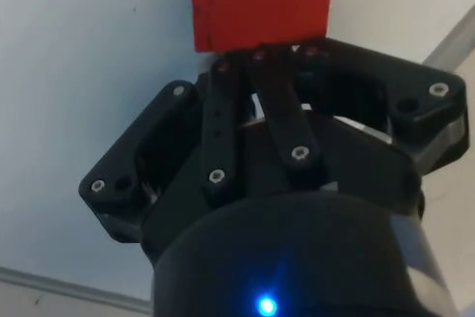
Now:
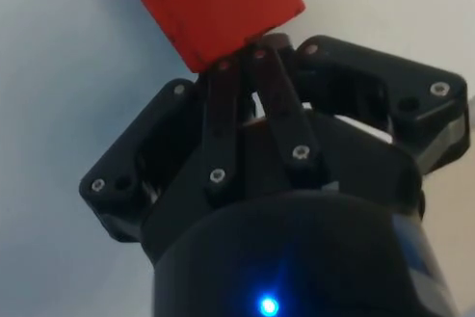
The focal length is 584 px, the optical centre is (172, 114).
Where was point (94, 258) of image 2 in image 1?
[96, 115]
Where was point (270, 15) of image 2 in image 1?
moved
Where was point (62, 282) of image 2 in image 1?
[64, 145]
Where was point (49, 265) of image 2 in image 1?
[46, 122]
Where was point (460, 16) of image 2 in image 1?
out of view
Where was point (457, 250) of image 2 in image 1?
out of view
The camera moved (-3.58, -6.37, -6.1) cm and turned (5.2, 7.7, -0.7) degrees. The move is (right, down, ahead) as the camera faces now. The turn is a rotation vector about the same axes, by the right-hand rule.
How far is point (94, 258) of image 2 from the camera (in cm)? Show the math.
In image 1: (96, 115)
Lens distortion: small
Without the rotation = (96, 115) rotated by (-5.2, -7.7, 0.7) degrees = (13, 168)
Shift in y = 168 - 258 = -90 px
Pixels from centre = 168 - 114 = 54 px
Depth = (focal length · move down - pixels from centre · move ahead) / shift = (584 · (-6.37) - 54 · (-6.1)) / (-90) = (-3720.08 - (-329.4)) / (-90) = -3390.68 / (-90) = 37.7 cm
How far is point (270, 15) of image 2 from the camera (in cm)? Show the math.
In image 1: it moved, so can't triangulate
Depth by eye ≈ 20.2 cm
